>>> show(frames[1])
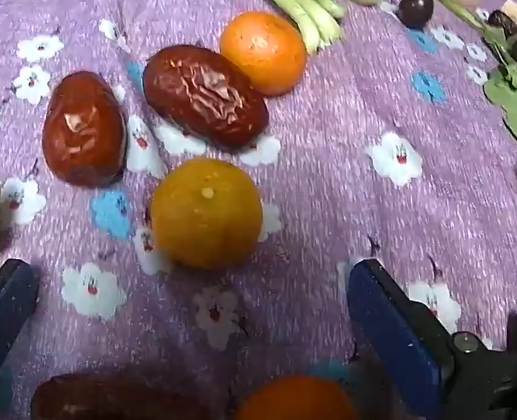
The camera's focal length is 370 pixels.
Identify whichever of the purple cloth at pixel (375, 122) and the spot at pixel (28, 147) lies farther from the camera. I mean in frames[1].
The purple cloth at pixel (375, 122).
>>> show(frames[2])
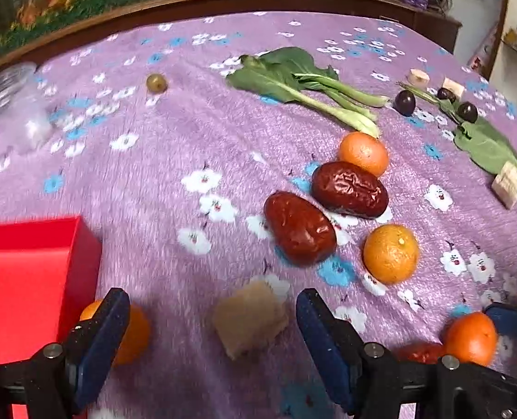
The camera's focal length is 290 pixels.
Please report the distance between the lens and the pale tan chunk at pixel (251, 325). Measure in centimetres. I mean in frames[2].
11.6 cm.
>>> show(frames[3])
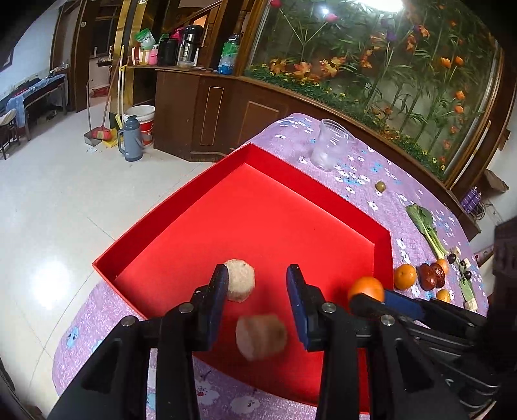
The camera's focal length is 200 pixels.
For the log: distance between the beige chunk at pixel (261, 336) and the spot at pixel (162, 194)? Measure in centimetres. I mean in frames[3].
128.4 cm.
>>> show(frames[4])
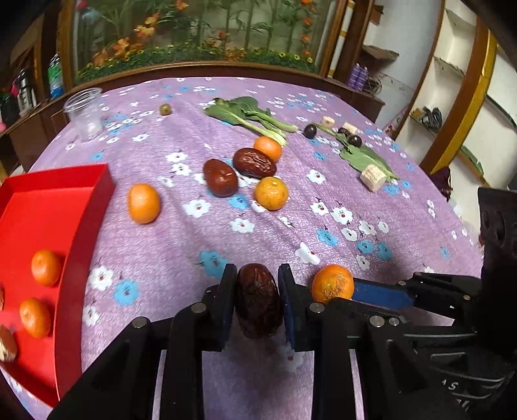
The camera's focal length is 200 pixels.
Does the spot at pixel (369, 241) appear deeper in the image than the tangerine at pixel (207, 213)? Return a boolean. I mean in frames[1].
True
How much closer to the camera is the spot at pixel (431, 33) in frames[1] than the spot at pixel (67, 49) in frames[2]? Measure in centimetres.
64.2 cm.
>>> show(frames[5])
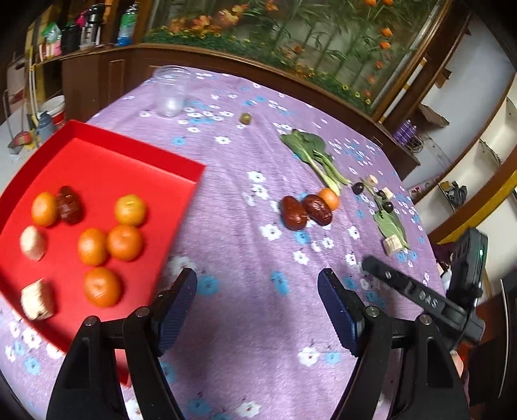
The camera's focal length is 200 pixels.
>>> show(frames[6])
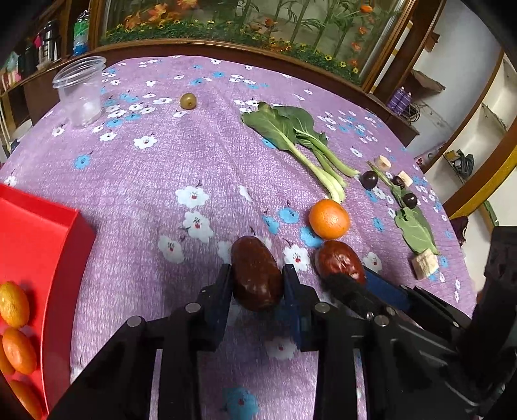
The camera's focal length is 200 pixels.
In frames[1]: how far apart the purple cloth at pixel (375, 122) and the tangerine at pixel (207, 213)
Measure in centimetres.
9.6 cm.
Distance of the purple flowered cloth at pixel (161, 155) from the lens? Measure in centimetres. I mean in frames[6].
17.3 cm.
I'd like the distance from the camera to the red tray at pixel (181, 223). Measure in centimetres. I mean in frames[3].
17.8 cm.
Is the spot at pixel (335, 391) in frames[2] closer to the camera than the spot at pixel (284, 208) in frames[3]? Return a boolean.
True
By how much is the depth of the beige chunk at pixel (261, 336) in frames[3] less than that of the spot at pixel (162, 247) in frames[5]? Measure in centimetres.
6.3 cm.
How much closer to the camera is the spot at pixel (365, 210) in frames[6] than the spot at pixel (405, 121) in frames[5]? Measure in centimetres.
91.2 cm.
